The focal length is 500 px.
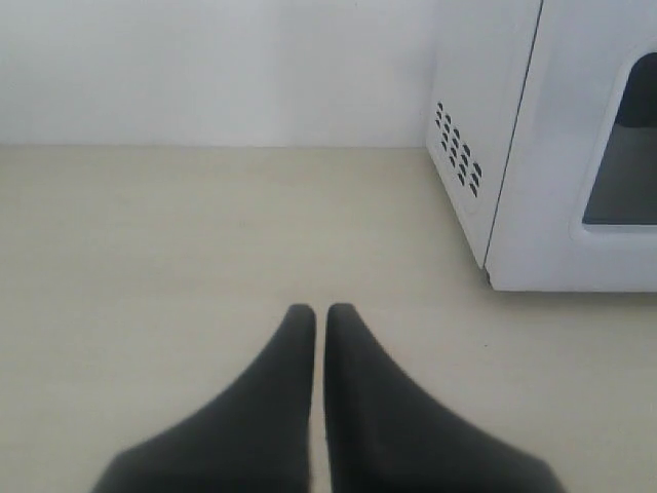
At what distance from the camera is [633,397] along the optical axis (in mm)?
325

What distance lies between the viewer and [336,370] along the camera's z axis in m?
0.091

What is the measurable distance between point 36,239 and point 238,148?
26.4 cm

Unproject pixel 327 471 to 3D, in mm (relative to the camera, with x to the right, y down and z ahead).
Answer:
(1, 138, 283)

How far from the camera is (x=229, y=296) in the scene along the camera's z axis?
0.410 metres

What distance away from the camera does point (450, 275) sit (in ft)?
1.419

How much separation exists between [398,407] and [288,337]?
30mm

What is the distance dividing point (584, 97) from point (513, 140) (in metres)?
0.050

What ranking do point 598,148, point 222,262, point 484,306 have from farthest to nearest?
1. point 222,262
2. point 484,306
3. point 598,148

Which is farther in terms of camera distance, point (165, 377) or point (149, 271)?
point (149, 271)

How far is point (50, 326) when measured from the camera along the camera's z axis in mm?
383

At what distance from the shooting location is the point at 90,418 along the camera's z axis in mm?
314

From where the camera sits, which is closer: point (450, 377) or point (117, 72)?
point (450, 377)

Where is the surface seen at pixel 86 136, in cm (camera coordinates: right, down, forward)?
(-30.3, -11.1, 64.4)

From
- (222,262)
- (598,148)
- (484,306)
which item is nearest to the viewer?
(598,148)

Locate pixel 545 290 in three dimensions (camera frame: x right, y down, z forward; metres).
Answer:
(0.164, 0.050, 0.382)

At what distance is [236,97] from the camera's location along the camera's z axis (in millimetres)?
614

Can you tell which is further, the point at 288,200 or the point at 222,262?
the point at 288,200

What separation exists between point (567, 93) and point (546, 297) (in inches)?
6.77

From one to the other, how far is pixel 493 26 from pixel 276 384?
381 millimetres

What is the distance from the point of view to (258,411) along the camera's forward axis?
0.070m

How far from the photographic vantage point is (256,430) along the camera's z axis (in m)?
0.064

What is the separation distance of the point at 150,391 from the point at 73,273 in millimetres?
162
